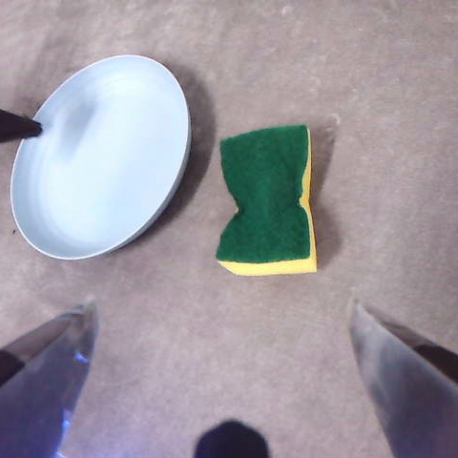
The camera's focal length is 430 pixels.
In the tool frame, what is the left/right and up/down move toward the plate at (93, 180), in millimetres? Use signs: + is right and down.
[-125, 35]
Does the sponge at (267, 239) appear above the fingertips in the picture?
yes
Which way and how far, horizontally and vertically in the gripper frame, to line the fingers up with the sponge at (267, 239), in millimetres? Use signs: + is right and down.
[29, 38]
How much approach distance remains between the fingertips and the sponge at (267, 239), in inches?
5.8
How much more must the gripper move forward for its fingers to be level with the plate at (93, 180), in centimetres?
28.7
